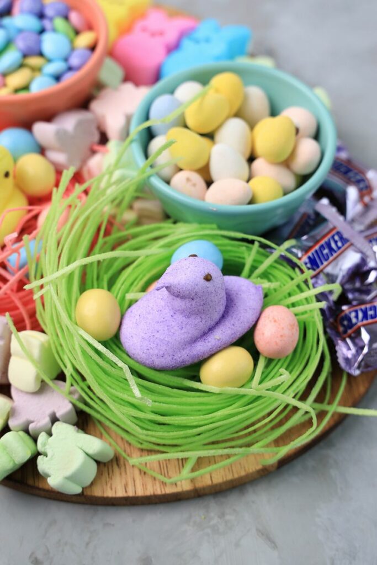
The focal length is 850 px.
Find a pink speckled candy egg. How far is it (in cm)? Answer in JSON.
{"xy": [276, 332], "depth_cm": 31.5}
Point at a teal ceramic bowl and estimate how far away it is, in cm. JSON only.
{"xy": [280, 100], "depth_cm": 38.7}
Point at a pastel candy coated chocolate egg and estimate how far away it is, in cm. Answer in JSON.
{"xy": [227, 368], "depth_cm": 31.1}
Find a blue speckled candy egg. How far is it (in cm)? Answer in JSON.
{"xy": [199, 251], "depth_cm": 33.0}
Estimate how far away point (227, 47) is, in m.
0.413
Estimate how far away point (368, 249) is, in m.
0.354
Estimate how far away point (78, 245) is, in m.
0.347
